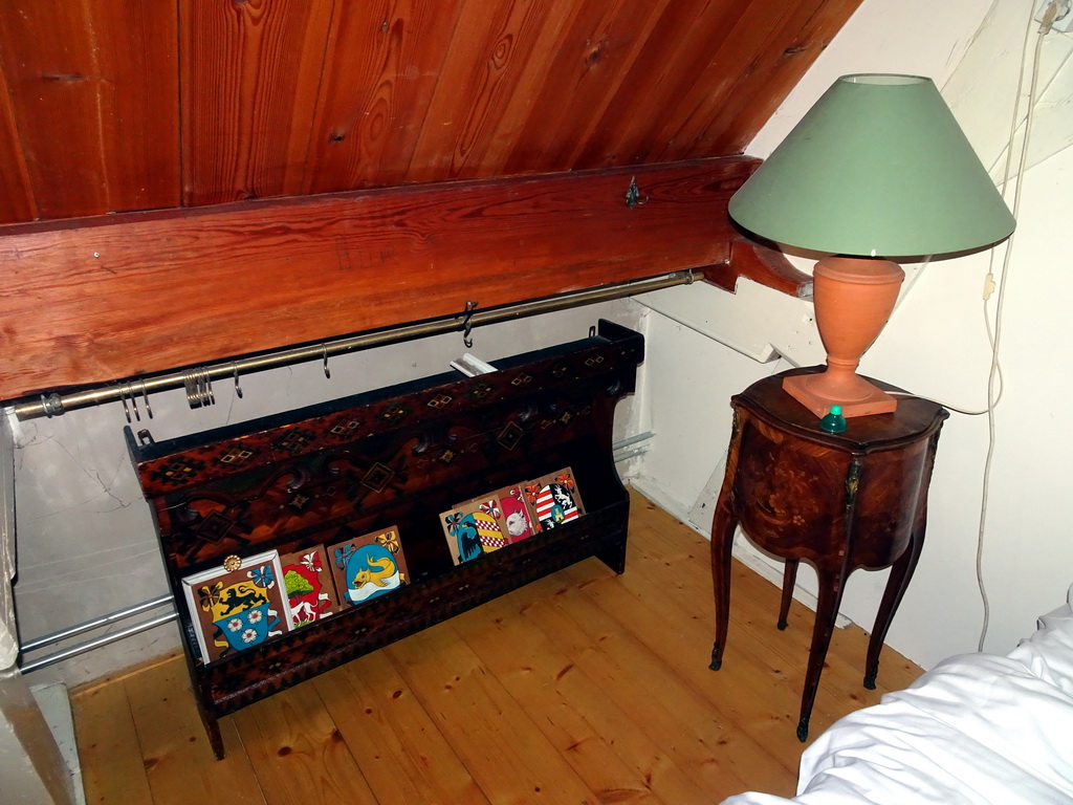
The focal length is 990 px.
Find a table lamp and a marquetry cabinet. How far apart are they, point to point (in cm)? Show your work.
Table lamp: pixel (868, 216), depth ≈ 144.2 cm
Marquetry cabinet: pixel (393, 488), depth ≈ 199.3 cm
Difference in the image plane ≈ 88.8 cm
Depth difference = 199.3 - 144.2 = 55.1 cm
Straight-line distance = √(difference in the image plane² + depth difference²) = √(88.8² + 55.1²) = 104.5 cm
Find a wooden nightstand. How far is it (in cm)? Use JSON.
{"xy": [824, 505], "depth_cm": 167.1}
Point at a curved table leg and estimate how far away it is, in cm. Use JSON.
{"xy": [820, 640], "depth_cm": 176.9}
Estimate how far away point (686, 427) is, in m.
2.46
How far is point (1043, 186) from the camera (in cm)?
163.0
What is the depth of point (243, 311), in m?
1.53
